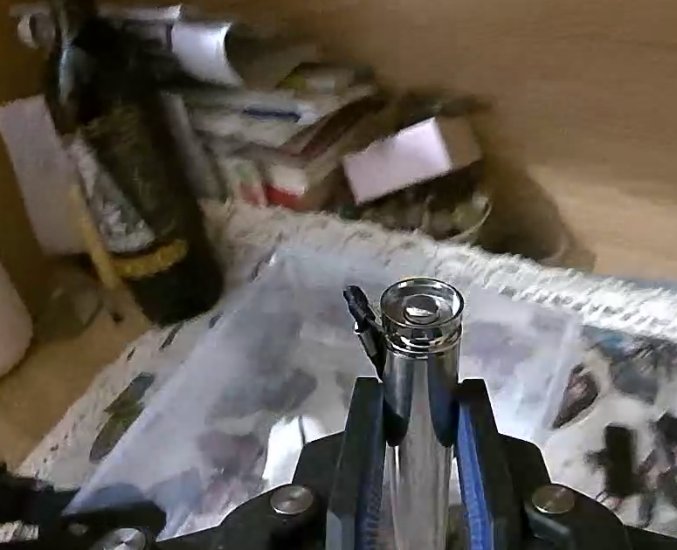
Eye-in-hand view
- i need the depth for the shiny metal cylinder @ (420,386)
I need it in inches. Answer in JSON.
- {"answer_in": 4.4}
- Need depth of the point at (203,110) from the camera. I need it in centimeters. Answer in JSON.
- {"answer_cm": 33.9}
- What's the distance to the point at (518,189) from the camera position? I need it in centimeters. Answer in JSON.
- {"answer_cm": 38.1}
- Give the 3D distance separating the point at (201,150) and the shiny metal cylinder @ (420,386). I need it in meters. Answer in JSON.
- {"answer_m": 0.277}
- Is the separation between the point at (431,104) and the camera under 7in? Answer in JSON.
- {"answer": false}
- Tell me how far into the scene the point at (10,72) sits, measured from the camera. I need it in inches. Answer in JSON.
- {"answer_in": 14.6}
